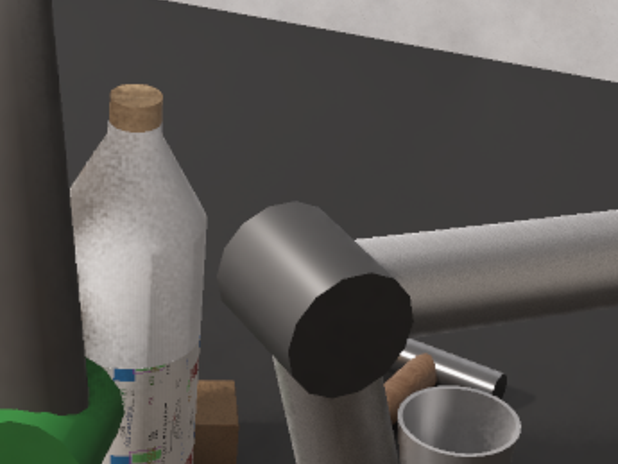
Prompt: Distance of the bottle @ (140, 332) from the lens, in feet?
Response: 4.1ft

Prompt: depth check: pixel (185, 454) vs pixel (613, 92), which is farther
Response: pixel (613, 92)

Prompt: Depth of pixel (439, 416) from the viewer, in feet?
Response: 4.6ft

